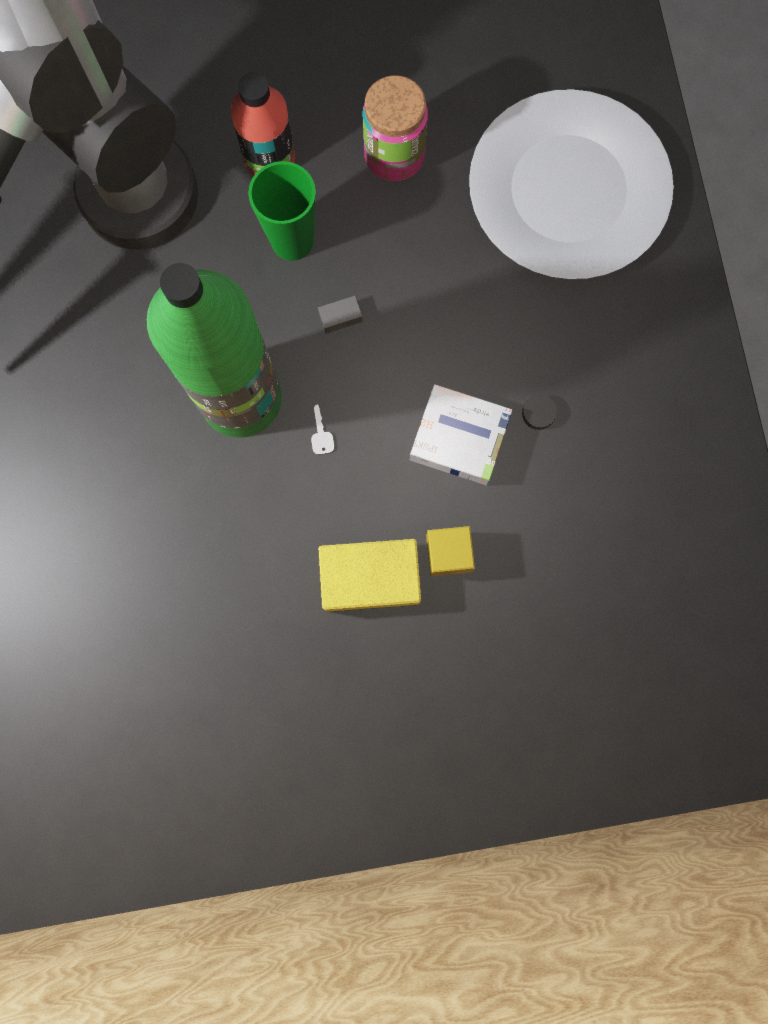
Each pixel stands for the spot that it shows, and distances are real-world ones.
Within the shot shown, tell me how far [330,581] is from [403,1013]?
1.591ft

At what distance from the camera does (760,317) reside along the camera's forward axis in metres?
1.981

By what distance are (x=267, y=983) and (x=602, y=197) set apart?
0.850 m

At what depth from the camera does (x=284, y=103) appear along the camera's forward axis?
99.7cm

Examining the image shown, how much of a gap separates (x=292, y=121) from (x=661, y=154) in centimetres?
41.1

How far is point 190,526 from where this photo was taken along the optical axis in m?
1.021

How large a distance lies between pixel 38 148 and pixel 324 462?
1.591 feet

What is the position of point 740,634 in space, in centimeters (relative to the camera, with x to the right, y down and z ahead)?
(36.6, 12.6, 100.0)

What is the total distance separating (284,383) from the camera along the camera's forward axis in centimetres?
104.7

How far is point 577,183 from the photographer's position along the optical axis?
1.079m

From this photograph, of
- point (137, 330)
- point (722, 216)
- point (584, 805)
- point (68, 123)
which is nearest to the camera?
point (68, 123)

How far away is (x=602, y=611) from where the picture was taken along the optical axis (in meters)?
1.005

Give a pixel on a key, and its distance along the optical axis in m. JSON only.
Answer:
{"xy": [321, 436], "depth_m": 1.033}

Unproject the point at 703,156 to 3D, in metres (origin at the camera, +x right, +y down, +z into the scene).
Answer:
(0.668, -0.743, 2.040)

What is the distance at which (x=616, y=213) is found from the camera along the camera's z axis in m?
1.073

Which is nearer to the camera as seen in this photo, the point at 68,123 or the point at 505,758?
the point at 68,123

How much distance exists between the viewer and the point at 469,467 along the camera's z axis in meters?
1.001

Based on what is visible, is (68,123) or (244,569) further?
(244,569)
